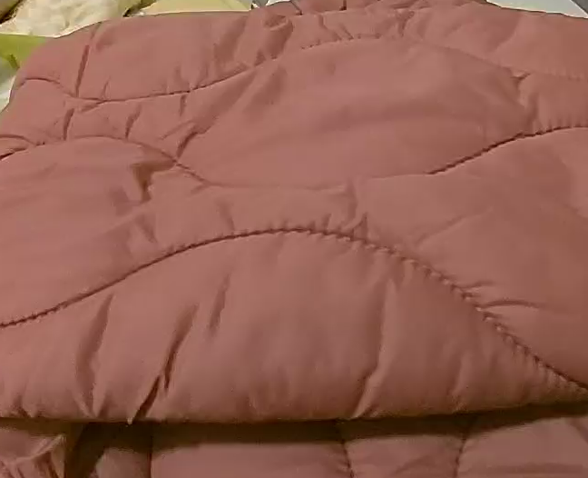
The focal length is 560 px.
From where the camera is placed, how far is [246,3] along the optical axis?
37.96 inches

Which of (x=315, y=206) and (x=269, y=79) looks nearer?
(x=315, y=206)

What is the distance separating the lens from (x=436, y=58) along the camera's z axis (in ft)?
0.52

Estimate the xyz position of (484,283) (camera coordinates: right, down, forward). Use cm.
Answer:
(3.5, 0.8, 10.0)

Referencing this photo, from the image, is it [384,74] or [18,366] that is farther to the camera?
[384,74]

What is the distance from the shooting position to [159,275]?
11.1 cm

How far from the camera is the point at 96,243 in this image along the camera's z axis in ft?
0.40

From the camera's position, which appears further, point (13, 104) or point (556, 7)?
point (556, 7)

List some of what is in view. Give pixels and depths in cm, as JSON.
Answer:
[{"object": "large dusty-pink quilted coat", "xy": [395, 229], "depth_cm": 11.0}]

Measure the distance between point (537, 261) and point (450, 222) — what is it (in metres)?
0.02

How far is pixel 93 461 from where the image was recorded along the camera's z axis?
10.9cm

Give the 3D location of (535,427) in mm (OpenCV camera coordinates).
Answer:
(50, 38, 103)

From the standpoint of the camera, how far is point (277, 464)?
0.345 ft

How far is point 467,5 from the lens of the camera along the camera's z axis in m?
0.19

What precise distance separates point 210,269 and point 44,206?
0.193 ft

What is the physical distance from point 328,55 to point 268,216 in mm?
75

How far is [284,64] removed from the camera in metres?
0.17

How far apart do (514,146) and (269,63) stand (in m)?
0.08
